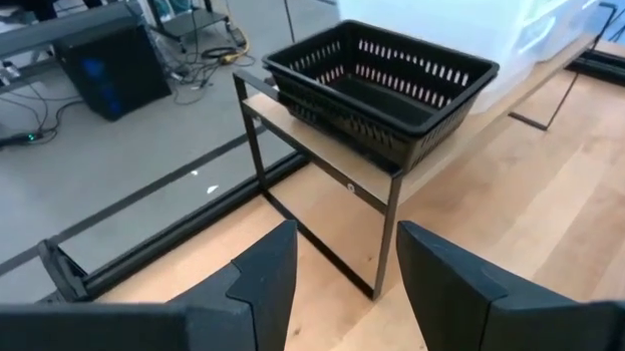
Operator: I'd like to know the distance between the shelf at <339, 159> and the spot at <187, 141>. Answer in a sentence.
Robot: The distance separating the shelf at <339, 159> and the spot at <187, 141> is roughly 1.842m.
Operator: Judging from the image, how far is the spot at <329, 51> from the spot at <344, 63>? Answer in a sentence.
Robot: The straight-line distance between the spot at <329, 51> and the spot at <344, 63> is 0.024m.
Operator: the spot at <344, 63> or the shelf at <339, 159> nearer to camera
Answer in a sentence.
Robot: Of the spot at <344, 63> and the shelf at <339, 159>, the one in front from the camera's view is the shelf at <339, 159>.
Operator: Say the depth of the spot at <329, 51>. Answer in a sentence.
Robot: The estimated depth of the spot at <329, 51> from the camera is 0.313m.
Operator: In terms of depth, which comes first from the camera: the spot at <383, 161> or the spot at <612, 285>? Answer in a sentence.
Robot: In the depth comparison of the spot at <383, 161> and the spot at <612, 285>, the closer one is the spot at <383, 161>.
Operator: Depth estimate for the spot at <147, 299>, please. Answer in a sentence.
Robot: Seen from the camera, the spot at <147, 299> lies at a depth of 0.345m.
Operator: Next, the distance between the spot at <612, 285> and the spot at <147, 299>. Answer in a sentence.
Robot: In the real scene, the spot at <612, 285> and the spot at <147, 299> are separated by 0.481m, point to point.
